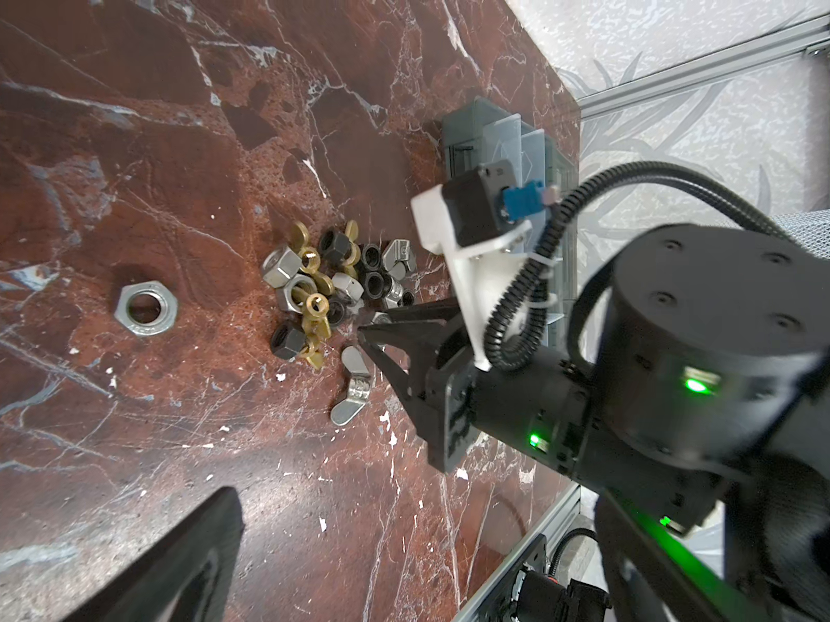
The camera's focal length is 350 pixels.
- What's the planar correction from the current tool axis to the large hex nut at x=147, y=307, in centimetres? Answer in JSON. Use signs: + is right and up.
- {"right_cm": -13.8, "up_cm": 0.9}
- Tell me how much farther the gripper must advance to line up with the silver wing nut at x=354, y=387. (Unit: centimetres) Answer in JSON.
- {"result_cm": 14.8}
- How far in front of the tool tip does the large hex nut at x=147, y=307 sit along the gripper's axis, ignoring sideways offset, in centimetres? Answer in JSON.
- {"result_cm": 9.6}
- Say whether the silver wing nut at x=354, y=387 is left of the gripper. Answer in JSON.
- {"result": true}
